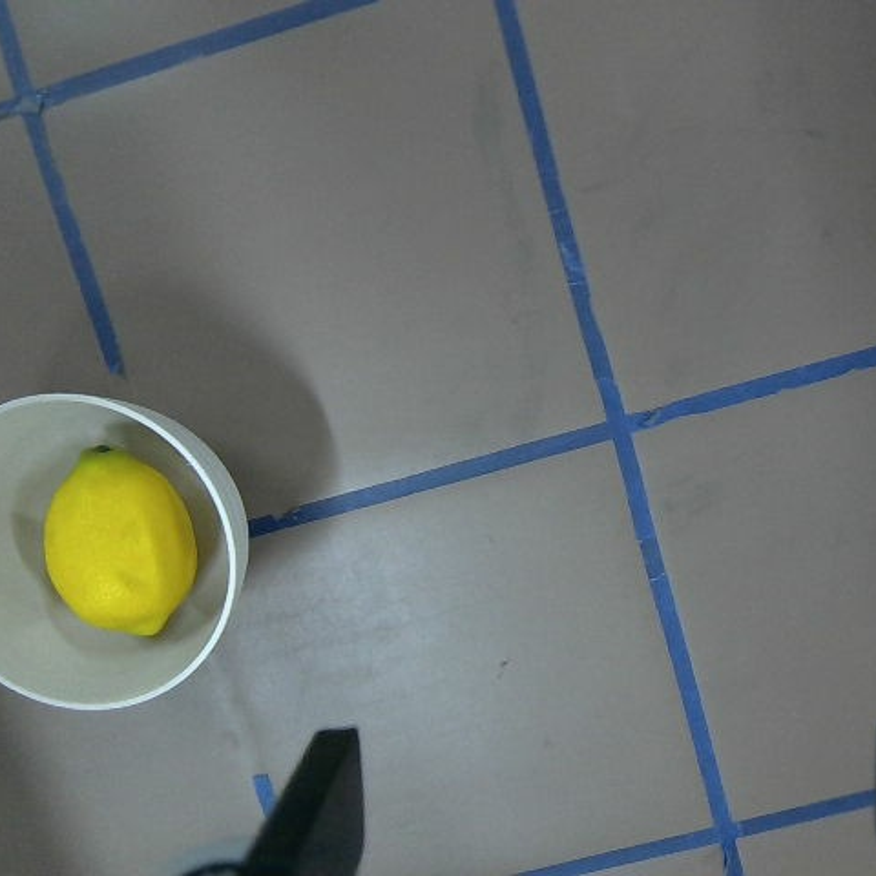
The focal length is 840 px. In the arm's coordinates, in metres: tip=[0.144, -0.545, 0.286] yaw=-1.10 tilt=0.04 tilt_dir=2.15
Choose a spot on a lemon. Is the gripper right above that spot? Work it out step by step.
Lemon: pixel (119, 537)
Spot straight below the gripper: (600, 495)
Gap right in the picture ≈ -0.228 m
Gap up in the picture ≈ -0.007 m
Picture right, in the arm's axes = (cos(yaw), sin(yaw)) = (cos(-1.10), sin(-1.10)) = (0.454, -0.891)
Picture up, in the arm's axes = (-sin(yaw), cos(yaw)) = (0.891, 0.454)
Move = gap right × picture right + gap up × picture up = -0.228 × (0.454, -0.891) + (-0.007) × (0.891, 0.454) = (-0.110, 0.200) m
New position = tip + move = (0.144, -0.545) + (-0.110, 0.200) = (0.034, -0.345) m
Distance to move = √((-0.110)² + 0.200²) = 0.228 m
Lined up (within 0.02 m)? 0.228 ≥ 0.02, so no
